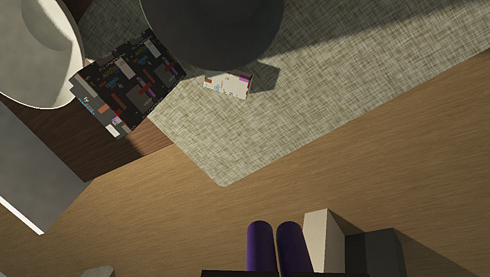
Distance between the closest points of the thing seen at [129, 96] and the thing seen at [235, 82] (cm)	3.4 centimeters
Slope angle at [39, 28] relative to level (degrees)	0 degrees
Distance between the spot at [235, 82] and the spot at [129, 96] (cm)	15.3 centimeters
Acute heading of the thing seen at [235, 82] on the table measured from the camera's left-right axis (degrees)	12 degrees
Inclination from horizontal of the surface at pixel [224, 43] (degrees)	62 degrees
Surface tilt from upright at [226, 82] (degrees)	90 degrees
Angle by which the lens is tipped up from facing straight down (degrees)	38 degrees
